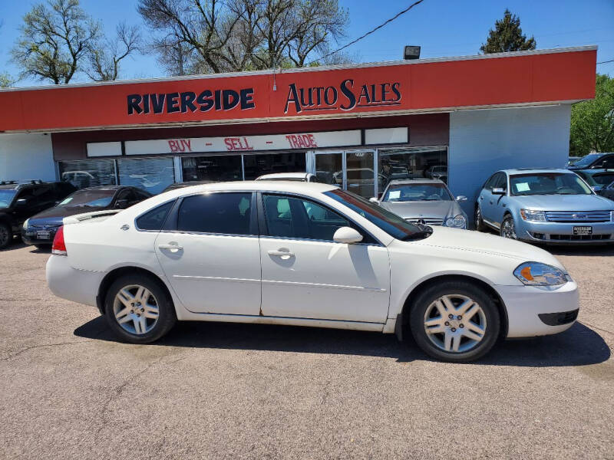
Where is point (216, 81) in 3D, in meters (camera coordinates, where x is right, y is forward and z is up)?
(-2.45, 12.16, 4.01)

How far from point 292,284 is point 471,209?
10375 millimetres

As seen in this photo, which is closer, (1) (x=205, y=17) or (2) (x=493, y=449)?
(2) (x=493, y=449)

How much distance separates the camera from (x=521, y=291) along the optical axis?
359cm

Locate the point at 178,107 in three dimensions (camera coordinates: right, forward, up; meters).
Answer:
(-3.56, 12.48, 3.39)

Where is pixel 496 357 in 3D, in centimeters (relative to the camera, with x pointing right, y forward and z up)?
(161, 381, -108)

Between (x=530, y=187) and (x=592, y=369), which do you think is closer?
(x=592, y=369)

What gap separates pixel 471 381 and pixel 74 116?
13.1m

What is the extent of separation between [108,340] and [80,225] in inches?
47.5

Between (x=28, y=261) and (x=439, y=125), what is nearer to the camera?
(x=28, y=261)

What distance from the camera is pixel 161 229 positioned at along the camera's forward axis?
4289 millimetres

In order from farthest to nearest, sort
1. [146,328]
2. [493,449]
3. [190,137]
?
[190,137]
[146,328]
[493,449]

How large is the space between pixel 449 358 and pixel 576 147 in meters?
41.8

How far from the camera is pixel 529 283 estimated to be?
361cm

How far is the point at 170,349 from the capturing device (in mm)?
4219

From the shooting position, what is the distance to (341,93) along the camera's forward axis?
11734 mm

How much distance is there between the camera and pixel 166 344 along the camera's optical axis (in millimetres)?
4336

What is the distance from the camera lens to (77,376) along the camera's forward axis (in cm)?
370

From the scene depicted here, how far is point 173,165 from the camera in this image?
14.5m

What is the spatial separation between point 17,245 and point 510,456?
12.0 meters

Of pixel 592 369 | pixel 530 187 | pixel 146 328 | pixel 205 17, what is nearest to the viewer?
pixel 592 369

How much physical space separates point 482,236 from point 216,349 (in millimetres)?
2776

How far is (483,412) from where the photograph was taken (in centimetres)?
297
